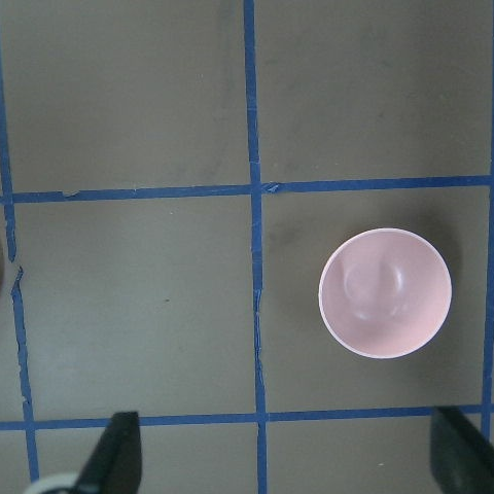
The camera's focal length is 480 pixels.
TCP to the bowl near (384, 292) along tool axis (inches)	12.4
